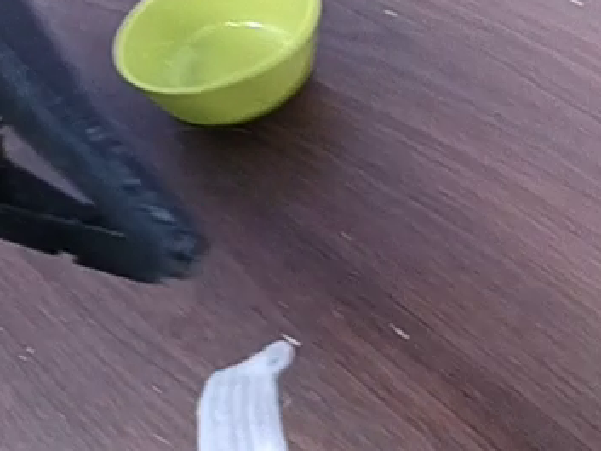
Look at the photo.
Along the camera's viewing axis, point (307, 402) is 23 cm out.
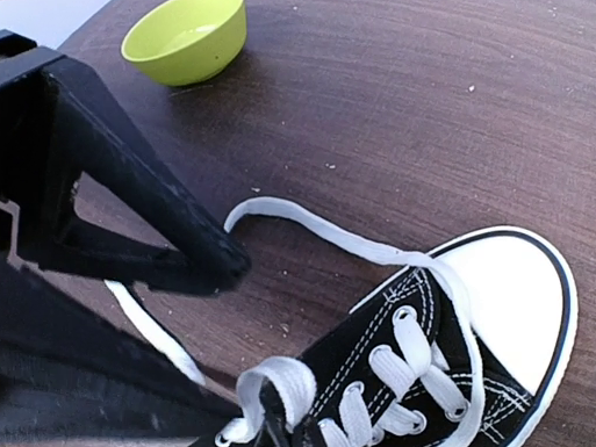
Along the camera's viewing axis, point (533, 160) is 20 cm out.
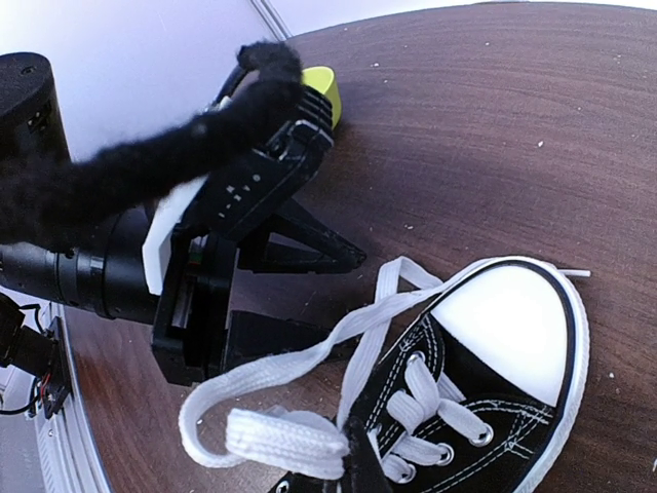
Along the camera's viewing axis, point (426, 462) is 11 cm out.
